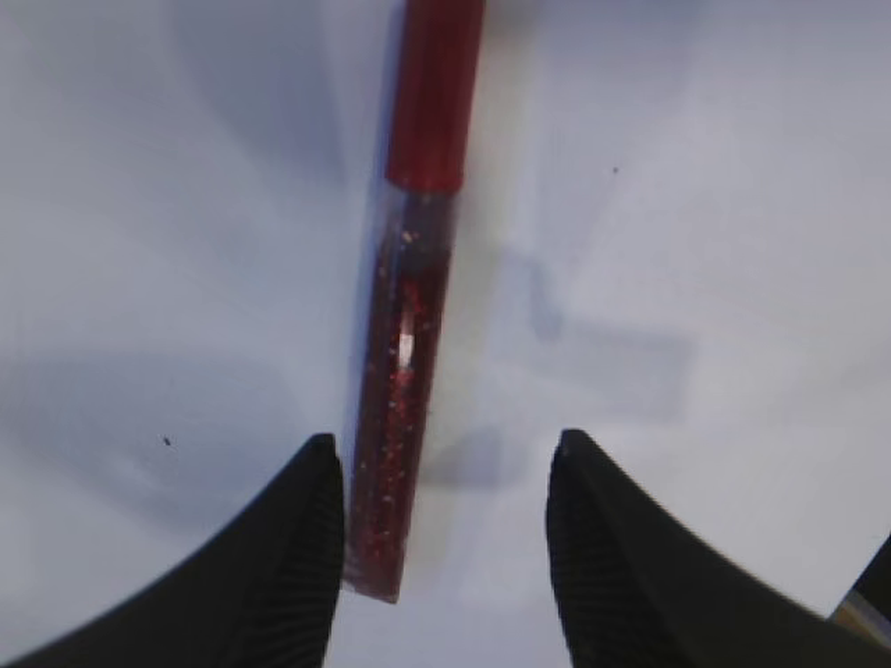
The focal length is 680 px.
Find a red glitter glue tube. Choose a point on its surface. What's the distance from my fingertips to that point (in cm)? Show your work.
Where the fingertips would meet: at (441, 450), depth ≈ 12.1 cm
Red glitter glue tube: at (443, 28), depth ≈ 10.9 cm
Forward = object depth - fingertip depth = 10.9 - 12.1 = -1.2 cm
Right of the fingertips ≈ 0.0 cm
Down from the fingertips ≈ -7.0 cm
Distance = √(forward² + right² + down²) = √((-1.2)² + 0.0² + (-7.0)²) = 7.1 cm
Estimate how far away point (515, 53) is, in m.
0.120
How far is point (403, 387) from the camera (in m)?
0.136
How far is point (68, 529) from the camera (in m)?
0.172
